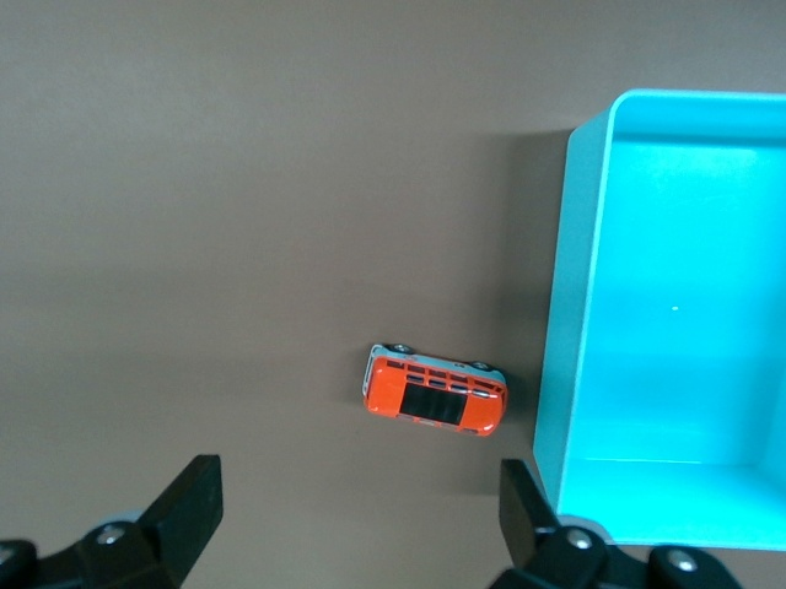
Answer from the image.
- the small orange toy bus seen at (x=436, y=393) distance along gripper axis (cm): 21.1
- the large cyan plastic box seen at (x=560, y=367) distance along gripper axis (cm): 20.4
- L/R of the small orange toy bus seen at (x=436, y=393) w.r.t. gripper: right
- the large cyan plastic box seen at (x=560, y=367) L/R: right
